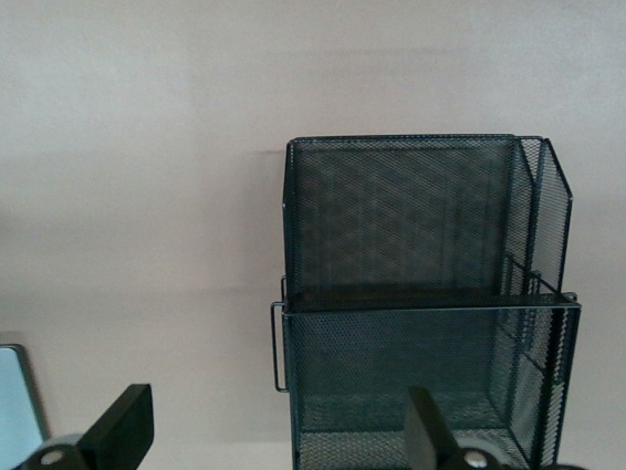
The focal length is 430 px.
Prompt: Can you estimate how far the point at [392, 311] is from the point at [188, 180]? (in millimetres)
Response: 272 mm

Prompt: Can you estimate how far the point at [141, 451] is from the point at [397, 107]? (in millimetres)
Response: 411 mm

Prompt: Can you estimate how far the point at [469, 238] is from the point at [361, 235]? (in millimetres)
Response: 125 mm

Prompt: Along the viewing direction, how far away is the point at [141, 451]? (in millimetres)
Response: 138 mm

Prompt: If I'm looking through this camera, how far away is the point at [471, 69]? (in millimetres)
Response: 451 mm

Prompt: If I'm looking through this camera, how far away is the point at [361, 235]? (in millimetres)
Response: 491 mm

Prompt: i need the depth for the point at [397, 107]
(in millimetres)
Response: 461 mm

